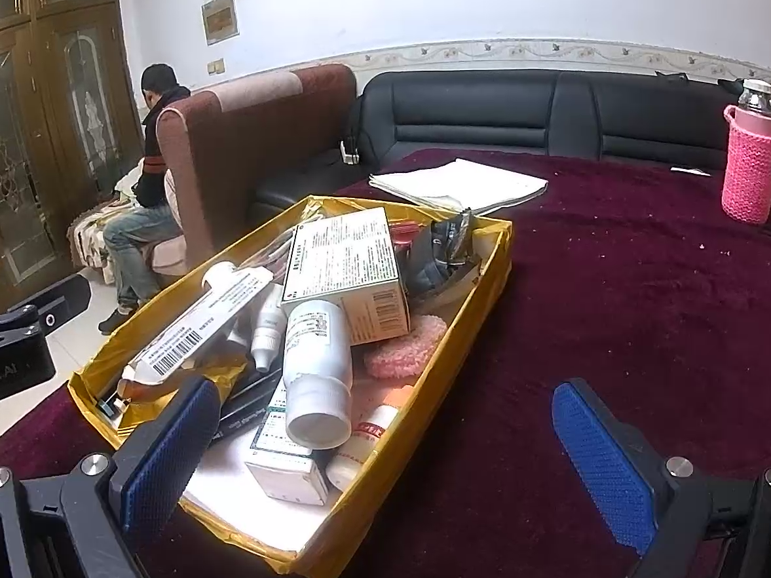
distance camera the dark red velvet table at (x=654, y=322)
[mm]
262 mm.
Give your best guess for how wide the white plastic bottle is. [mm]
32 mm.
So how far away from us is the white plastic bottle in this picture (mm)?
180 mm.
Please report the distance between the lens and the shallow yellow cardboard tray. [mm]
292 mm.
